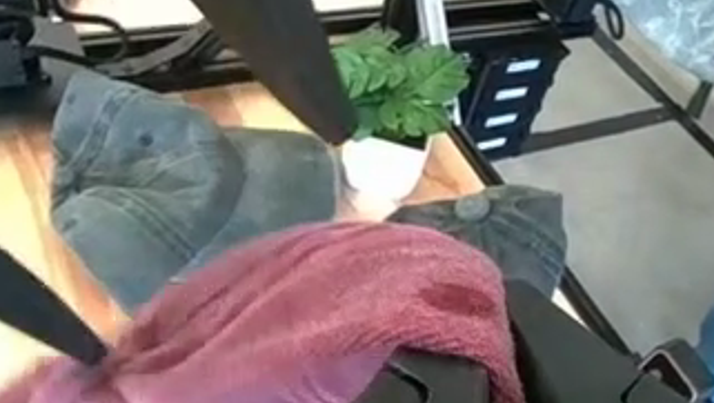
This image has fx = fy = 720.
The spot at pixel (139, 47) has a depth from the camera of 718 mm.
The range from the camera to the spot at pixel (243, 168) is 591 mm.
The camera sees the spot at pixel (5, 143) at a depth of 619 mm.
